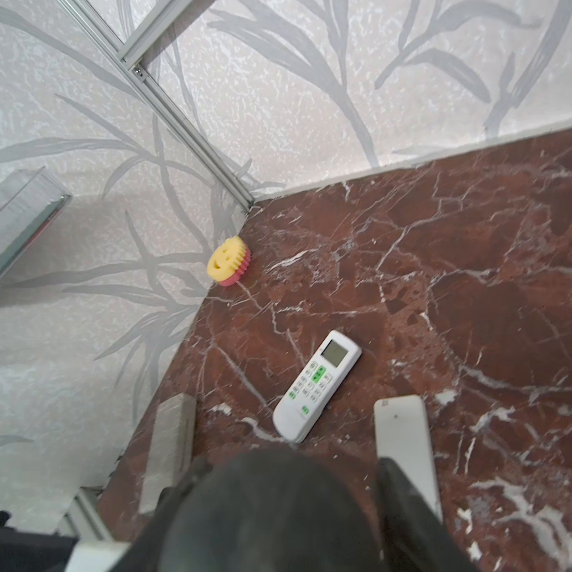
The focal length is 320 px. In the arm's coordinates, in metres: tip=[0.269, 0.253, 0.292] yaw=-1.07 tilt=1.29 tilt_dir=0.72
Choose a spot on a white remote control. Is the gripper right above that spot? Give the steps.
White remote control: pixel (316, 387)
Spot straight below the gripper: (285, 472)
Gap right in the picture ≈ -0.139 m (measured parallel to the ground, though from here the point appears right of the landing spot)
Gap up in the picture ≈ 0.174 m
Picture right, in the arm's axes = (cos(yaw), sin(yaw)) = (cos(-1.07), sin(-1.07)) = (0.480, -0.877)
Picture up, in the arm's axes = (-sin(yaw), cos(yaw)) = (0.877, 0.480)
Move = gap right * picture right + gap up * picture up = -0.139 * (0.480, -0.877) + 0.174 * (0.877, 0.480) = (0.086, 0.205) m
Goal = tip + move = (0.269, 0.253) + (0.086, 0.205) = (0.355, 0.458) m
Length of the move = sqrt(0.086^2 + 0.205^2) = 0.222 m
Lined up (within 0.02 m)? 0.222 >= 0.02, so no
